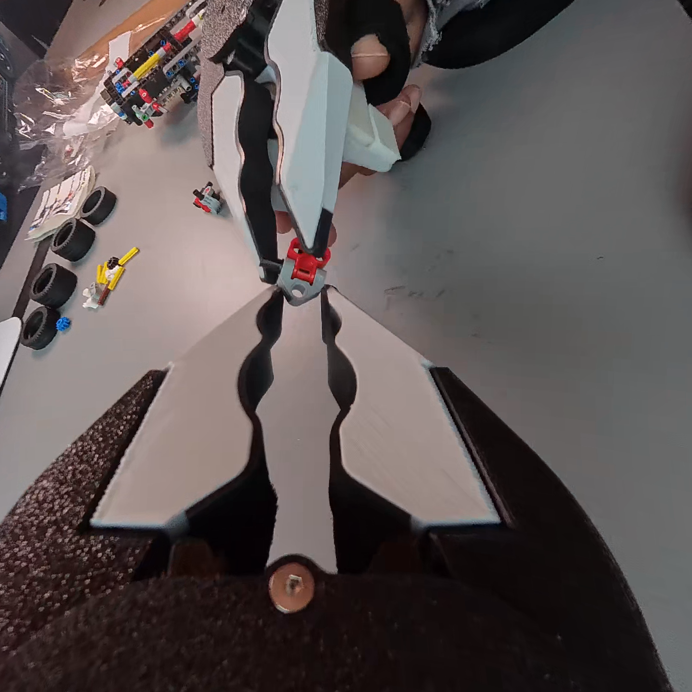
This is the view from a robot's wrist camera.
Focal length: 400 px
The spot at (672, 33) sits 8 inches from the camera.
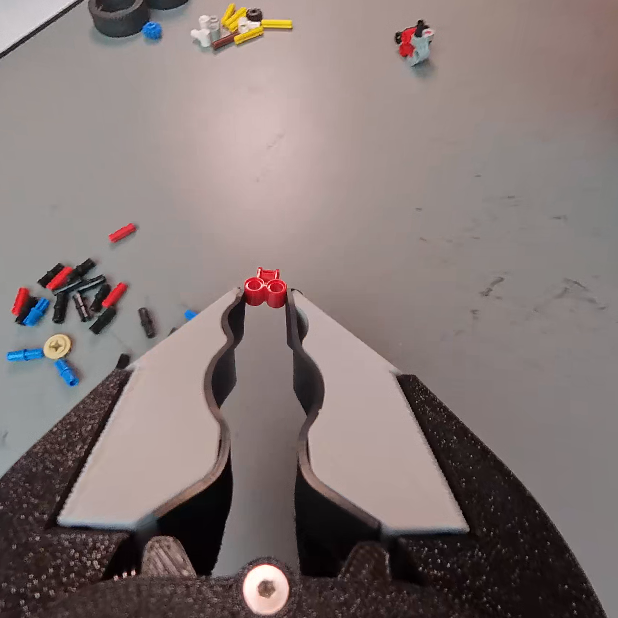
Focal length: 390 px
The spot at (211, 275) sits 8 inches from the camera.
